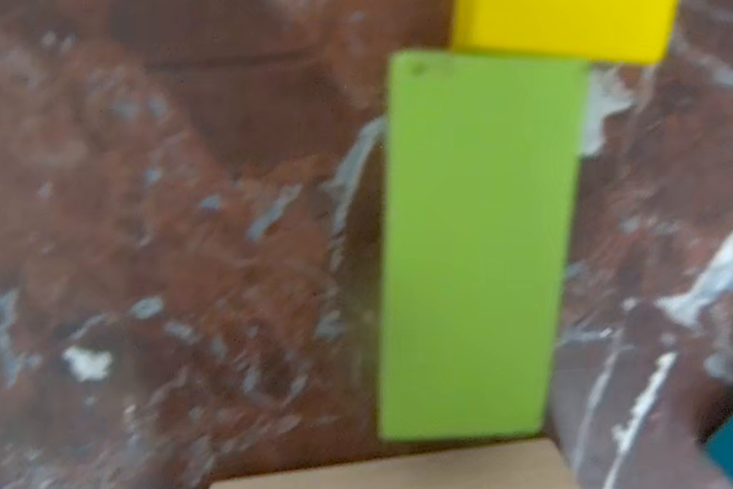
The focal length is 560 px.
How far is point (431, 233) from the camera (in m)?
0.07
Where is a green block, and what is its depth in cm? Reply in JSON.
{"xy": [486, 116], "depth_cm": 6.9}
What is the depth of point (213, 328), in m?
0.09
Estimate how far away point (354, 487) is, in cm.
8.8
